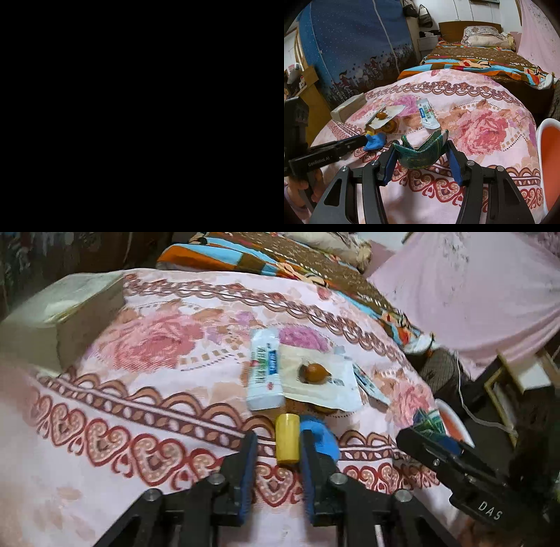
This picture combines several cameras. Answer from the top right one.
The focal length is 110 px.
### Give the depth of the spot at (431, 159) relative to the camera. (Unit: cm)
Approximately 9.7 cm.

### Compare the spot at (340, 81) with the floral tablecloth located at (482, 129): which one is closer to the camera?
That would be the floral tablecloth located at (482, 129).

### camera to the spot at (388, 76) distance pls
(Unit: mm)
The camera is 1078 mm from the spot at (388, 76).

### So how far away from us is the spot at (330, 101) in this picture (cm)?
69.0 cm from the camera.

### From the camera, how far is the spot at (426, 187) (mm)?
About 94 mm from the camera.

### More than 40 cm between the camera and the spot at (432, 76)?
No

